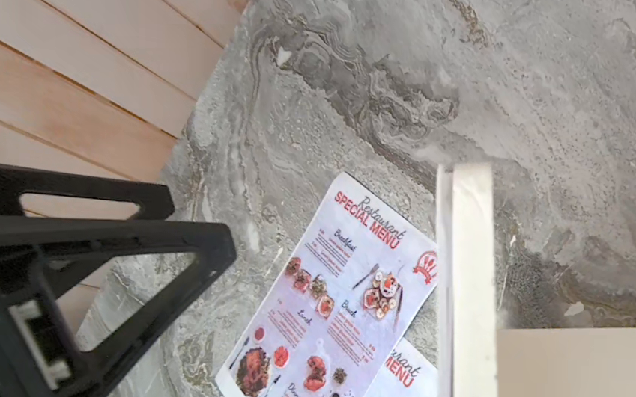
Prompt: Okay, how far behind the point at (x=25, y=232) does the point at (x=123, y=145) sit, in cm? Roughly is fine. Tell me briefly.
Response: Roughly 48 centimetres farther from the camera.

Prompt: Depth estimate for the point at (x=203, y=86), please. Answer in cm. Roughly is fine. Tell me briefly.
Response: Approximately 68 centimetres.

Prompt: Compute the depth of the point at (x=137, y=60) in camera coordinates. Answer in cm. Roughly is fine. Tell me briefly.
Response: Roughly 63 centimetres from the viewpoint.

Prompt: The point at (x=368, y=355) and the point at (x=226, y=389): which of them is farther from the lens? Answer in a sentence.
Response: The farther one is the point at (x=226, y=389).

Prompt: So how far away from us is the point at (x=252, y=342) in this picture, in cm? Roughly is fine. Tell me briefly.
Response: 46 centimetres.

